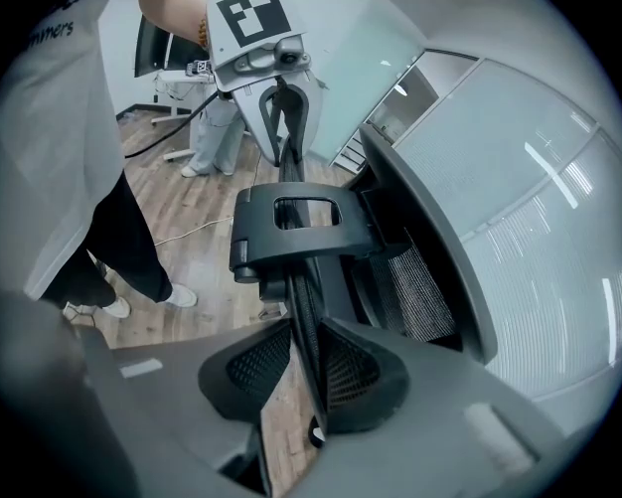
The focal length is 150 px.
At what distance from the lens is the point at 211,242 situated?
0.98 m

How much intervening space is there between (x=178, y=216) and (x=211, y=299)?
696mm

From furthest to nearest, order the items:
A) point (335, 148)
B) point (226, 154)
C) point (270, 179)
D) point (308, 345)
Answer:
point (335, 148)
point (270, 179)
point (226, 154)
point (308, 345)

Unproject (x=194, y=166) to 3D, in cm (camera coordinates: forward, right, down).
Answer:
(103.7, -104.2, -73.9)

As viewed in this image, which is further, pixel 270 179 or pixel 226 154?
pixel 270 179

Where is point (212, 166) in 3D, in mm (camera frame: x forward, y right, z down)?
(1216, -978, -820)

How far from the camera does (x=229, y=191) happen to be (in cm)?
125.3

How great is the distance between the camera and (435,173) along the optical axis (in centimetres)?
94.9

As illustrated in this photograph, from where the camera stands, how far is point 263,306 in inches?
38.21

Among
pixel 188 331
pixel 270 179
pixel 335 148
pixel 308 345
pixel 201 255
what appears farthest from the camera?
pixel 335 148

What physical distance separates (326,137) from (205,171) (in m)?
1.90

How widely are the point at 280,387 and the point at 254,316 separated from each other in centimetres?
51.7

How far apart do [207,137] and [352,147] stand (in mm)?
2691

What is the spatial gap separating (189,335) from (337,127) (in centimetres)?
293.7

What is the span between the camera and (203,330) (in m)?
0.72

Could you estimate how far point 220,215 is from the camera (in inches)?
43.72

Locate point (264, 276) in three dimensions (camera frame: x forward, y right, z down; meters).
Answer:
(0.115, -0.037, 0.022)

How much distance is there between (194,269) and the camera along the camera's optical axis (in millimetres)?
841

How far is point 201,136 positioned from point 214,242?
0.86 metres

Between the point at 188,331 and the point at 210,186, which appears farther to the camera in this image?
the point at 210,186

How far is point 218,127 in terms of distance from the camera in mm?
835

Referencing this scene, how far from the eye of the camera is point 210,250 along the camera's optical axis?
95.3 cm

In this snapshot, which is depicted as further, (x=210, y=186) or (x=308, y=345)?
(x=210, y=186)
